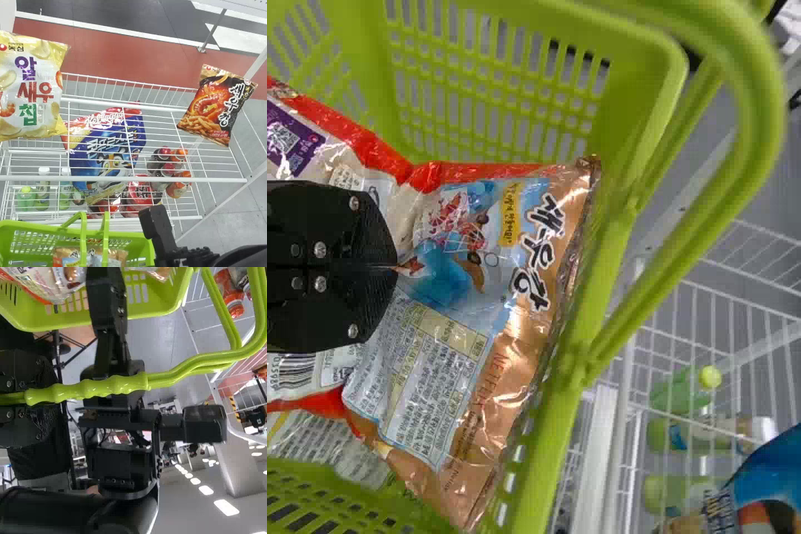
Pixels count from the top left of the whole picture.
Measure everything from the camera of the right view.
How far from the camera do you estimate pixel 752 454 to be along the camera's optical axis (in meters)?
0.338

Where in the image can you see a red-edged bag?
(282, 140)

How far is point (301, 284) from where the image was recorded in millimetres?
129

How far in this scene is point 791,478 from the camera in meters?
0.297

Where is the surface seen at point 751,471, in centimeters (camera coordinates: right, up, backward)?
(16.6, -15.6, -32.9)

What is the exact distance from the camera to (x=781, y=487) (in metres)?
0.298

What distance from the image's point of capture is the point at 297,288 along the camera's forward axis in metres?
0.126

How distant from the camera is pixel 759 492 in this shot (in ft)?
1.020

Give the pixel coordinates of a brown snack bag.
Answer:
(477, 313)

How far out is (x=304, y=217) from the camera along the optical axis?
0.128m

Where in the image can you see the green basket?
(667, 88)

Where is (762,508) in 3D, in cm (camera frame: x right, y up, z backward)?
(15.9, -16.9, -29.9)

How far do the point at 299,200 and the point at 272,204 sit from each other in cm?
1.0

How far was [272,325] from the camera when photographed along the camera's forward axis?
119 millimetres
